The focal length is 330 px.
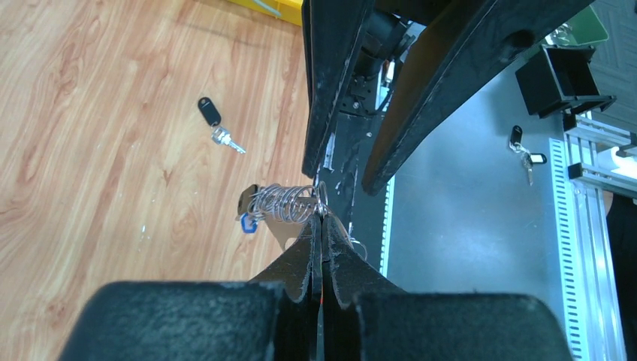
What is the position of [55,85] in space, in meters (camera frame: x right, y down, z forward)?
(-0.365, -0.133, 0.436)

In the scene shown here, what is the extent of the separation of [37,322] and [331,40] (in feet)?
1.525

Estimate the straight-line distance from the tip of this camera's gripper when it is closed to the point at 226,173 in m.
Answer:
0.347

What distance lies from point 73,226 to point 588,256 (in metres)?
0.836

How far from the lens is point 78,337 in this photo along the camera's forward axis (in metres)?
0.031

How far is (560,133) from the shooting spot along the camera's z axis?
2.203 ft

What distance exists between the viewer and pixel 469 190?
1.866 feet

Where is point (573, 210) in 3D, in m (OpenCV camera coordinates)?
(0.483, 0.053, 0.623)

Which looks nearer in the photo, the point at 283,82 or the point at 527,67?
the point at 283,82

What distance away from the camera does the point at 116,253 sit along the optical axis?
1.319 feet

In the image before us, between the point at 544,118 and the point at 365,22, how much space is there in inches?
28.39

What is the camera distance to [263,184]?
47.6cm

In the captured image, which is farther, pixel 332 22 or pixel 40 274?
pixel 40 274

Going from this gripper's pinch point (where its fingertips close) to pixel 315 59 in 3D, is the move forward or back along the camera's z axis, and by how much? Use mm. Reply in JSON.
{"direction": "back", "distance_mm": 47}

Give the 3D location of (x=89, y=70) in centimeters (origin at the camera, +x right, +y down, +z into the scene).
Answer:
(-33.2, -16.0, 45.3)

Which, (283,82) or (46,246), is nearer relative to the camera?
(46,246)

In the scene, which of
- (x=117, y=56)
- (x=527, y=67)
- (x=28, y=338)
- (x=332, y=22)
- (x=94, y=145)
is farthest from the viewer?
(x=527, y=67)

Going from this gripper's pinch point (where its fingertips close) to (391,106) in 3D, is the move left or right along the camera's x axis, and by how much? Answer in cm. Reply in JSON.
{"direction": "right", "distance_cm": 3.0}

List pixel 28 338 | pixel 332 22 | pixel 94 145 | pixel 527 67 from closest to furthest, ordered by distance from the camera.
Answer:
pixel 332 22
pixel 28 338
pixel 94 145
pixel 527 67

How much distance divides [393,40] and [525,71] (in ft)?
1.223

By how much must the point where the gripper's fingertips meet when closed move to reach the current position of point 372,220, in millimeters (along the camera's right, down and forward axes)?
(75, 40, 353)

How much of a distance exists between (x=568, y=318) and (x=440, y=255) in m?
0.264

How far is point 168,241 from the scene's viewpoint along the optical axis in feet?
1.383

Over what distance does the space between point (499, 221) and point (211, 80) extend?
538 mm

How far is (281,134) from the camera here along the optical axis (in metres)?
0.506

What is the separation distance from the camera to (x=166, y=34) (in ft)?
1.638

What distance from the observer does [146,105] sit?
462 millimetres
